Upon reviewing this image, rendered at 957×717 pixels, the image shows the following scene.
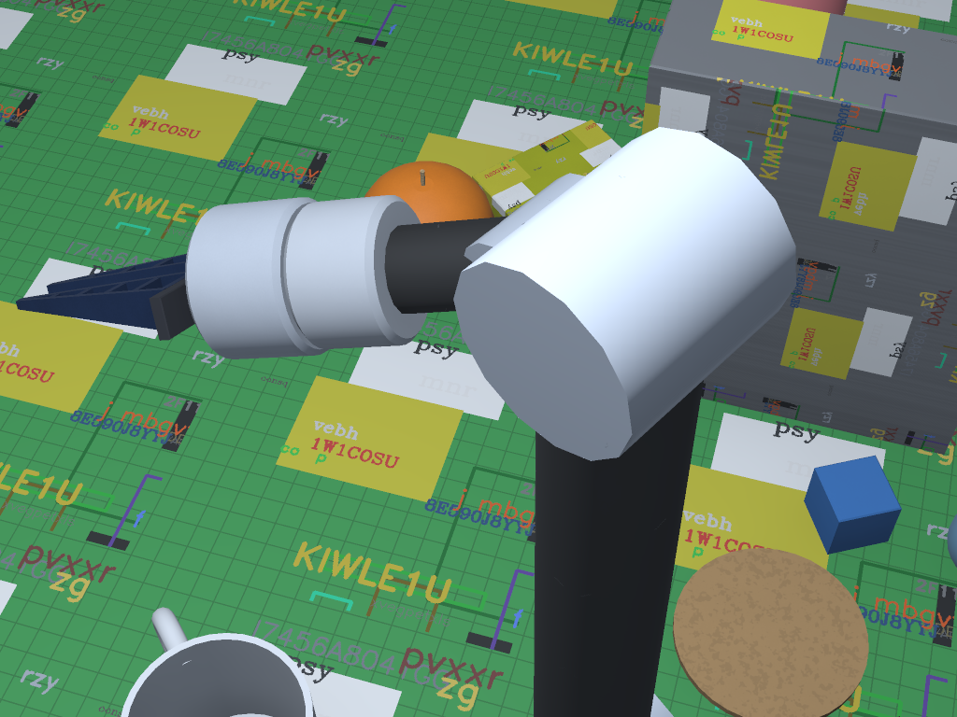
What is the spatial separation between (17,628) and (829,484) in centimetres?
40.7

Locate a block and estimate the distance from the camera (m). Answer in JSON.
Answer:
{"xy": [851, 504], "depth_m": 0.695}

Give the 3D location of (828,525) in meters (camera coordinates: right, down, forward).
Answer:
(0.175, 0.083, 0.705)

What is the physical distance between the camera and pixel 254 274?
0.621m

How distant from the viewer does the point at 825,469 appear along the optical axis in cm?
70.8

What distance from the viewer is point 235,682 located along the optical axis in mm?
635

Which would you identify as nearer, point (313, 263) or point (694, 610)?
point (313, 263)

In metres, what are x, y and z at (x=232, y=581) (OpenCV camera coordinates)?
(-0.124, 0.112, 0.710)

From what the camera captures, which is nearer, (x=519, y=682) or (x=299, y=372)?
(x=519, y=682)

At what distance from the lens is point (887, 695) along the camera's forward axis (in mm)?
668

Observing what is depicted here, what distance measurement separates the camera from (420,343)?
2.631 feet

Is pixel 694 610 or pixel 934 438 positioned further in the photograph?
pixel 934 438

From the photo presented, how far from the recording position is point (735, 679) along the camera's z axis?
670 millimetres

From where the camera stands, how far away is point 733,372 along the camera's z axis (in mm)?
750

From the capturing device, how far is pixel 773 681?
0.669m

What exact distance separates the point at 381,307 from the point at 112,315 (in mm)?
136

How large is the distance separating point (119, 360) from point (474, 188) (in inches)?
8.76

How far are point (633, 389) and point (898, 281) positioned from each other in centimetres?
41.3

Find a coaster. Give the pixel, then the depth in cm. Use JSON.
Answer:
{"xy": [770, 635], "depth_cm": 68.4}
